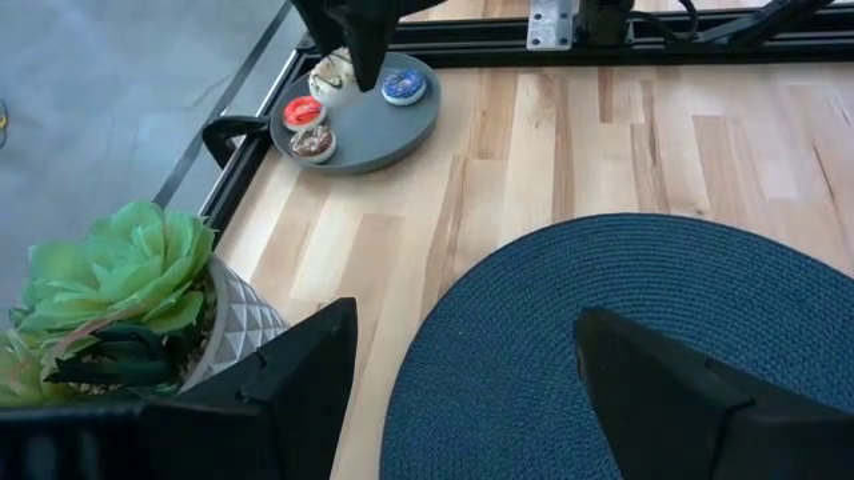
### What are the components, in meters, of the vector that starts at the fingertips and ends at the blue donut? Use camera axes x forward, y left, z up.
[0.386, 0.039, 0.206]

